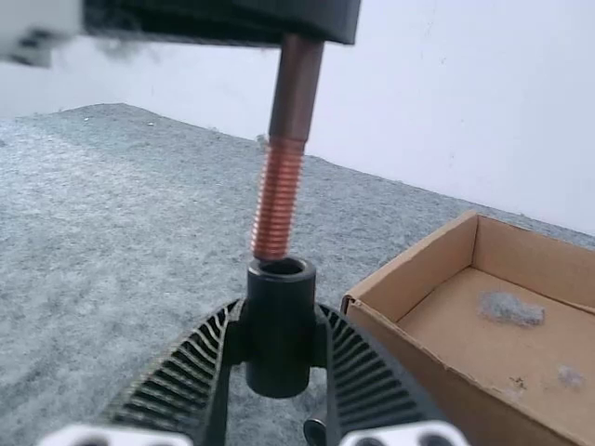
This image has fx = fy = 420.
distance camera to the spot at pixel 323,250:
304 mm.
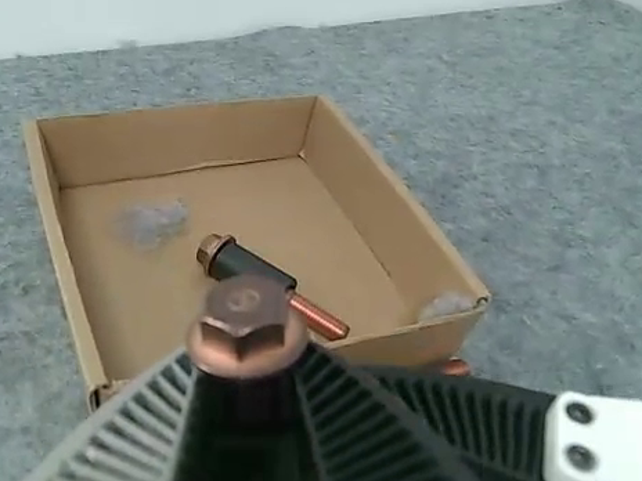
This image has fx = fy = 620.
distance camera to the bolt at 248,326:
97 mm.
